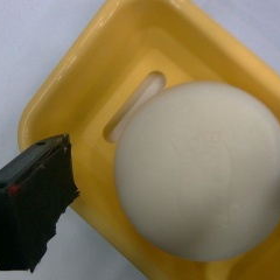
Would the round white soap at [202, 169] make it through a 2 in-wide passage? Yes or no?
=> no
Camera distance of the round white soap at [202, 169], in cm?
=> 8.4 cm
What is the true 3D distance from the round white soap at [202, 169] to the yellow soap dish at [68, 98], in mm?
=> 68 mm
